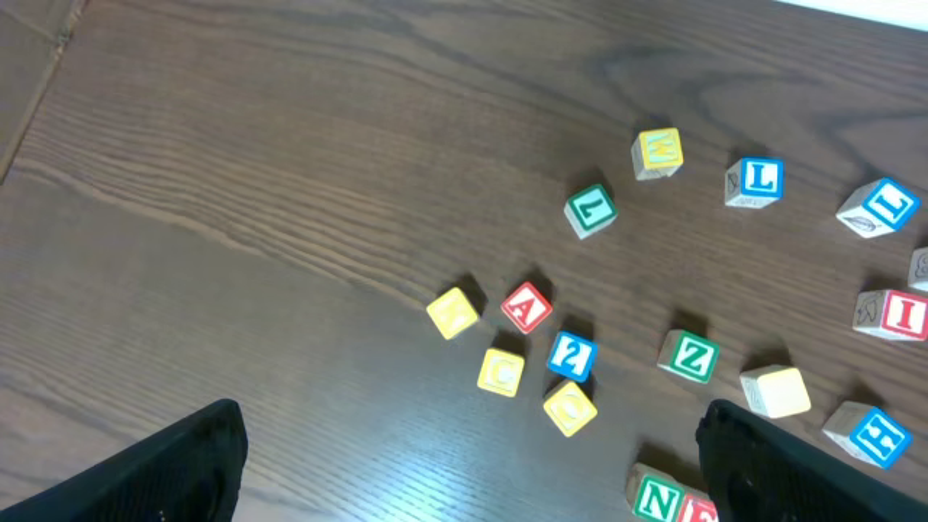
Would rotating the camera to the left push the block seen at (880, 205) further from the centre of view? yes
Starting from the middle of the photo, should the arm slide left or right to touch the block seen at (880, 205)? right
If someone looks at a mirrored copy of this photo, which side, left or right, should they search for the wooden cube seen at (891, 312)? left
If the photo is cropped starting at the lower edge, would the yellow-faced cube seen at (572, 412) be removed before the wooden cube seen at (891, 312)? yes
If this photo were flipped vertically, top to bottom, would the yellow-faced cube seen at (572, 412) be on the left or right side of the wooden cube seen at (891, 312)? left
